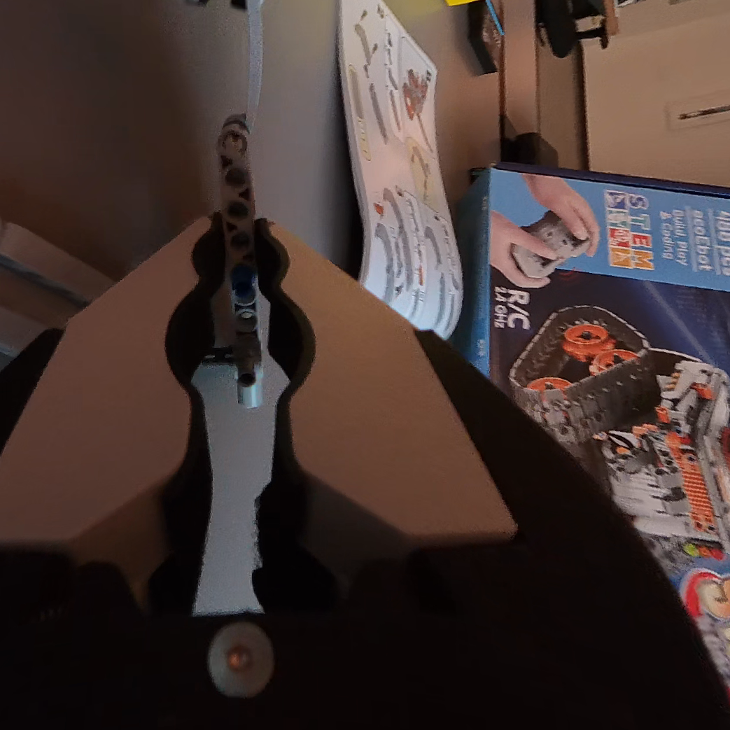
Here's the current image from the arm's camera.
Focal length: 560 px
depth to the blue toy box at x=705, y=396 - 34 centimetres.
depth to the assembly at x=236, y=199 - 13 centimetres.
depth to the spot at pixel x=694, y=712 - 6 centimetres.
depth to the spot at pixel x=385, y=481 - 8 centimetres.
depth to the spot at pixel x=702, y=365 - 35 centimetres.
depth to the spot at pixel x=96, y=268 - 13 centimetres.
